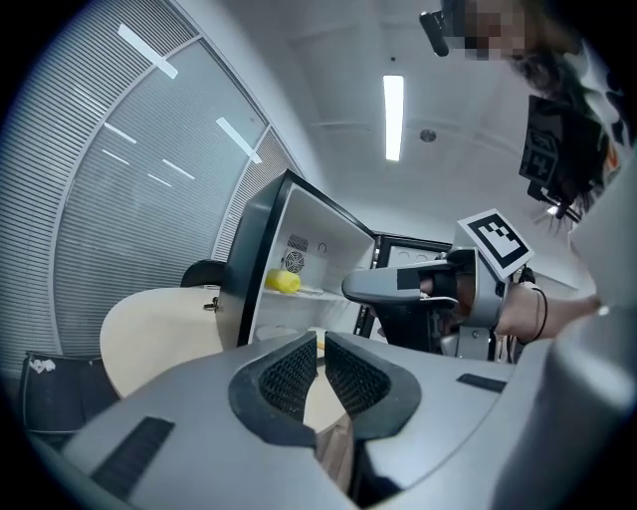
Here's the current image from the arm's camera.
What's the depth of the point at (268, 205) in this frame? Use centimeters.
Roughly 29.5cm from the viewpoint.
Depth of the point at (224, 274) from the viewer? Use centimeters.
That's 48.6cm.
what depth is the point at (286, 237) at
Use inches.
That's 20.5in.
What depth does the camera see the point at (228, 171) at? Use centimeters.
About 104.5cm from the camera.
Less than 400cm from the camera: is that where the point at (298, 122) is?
yes
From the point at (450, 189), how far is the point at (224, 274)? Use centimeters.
Around 359.1cm, point to point.
